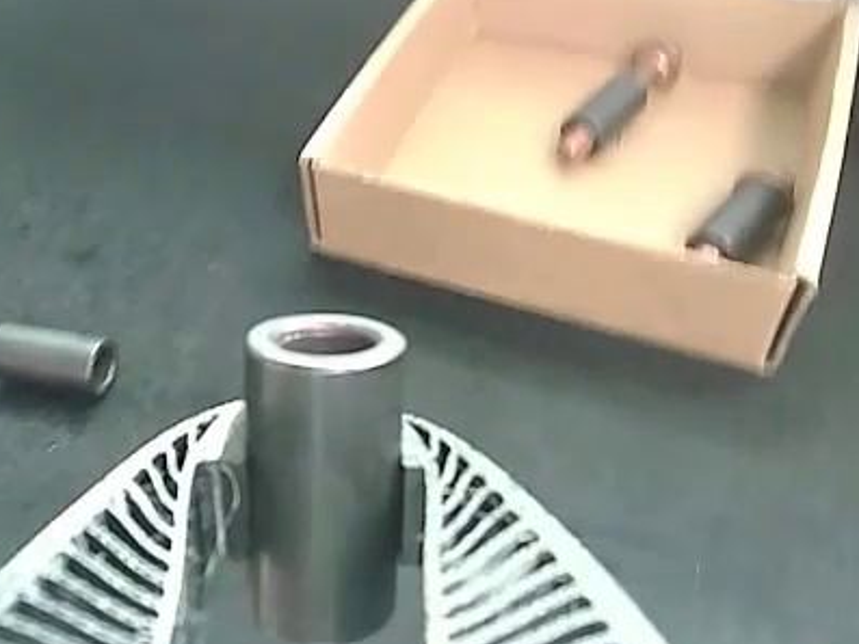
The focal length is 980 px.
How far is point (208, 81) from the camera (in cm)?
41.4
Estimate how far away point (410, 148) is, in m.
0.371
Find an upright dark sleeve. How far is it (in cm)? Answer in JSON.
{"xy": [327, 470], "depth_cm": 11.9}
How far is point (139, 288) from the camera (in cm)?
32.9
